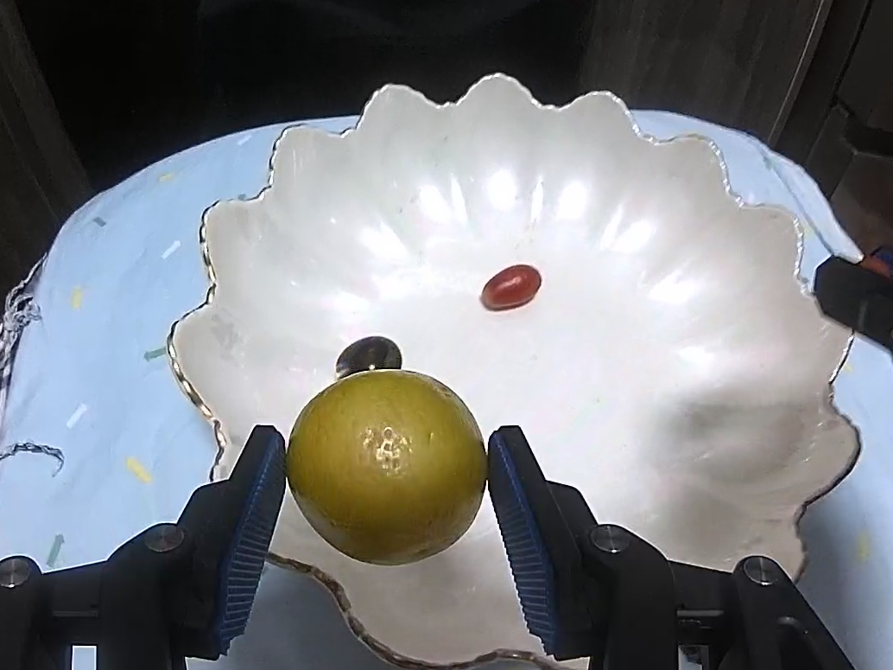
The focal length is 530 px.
(1) After flipping this image so left swaps with right, is the white bowl @ (673,360) on the left or right?
Solution: Left
(2) If the white bowl @ (673,360) were knocked straight sideways toward the farther of the photo's left and right edges, which edge would it head for, left or right?
Solution: Left
